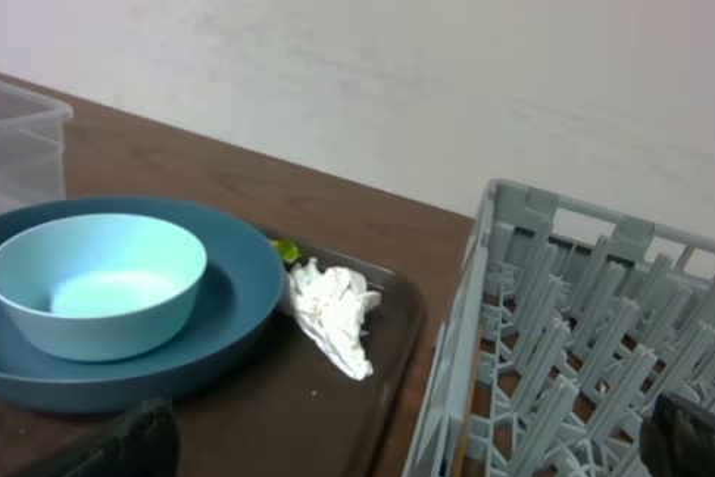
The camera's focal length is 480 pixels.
how much do we shift the wrist sideways to center the fingers on the pale mint bowl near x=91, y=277
A rough figure will do. Don't use digits.

two hundred twenty-five millimetres to the left

How far to go forward till I'm level with the pale mint bowl? A rough figure will do. Don't use digits.

two hundred thirty-two millimetres

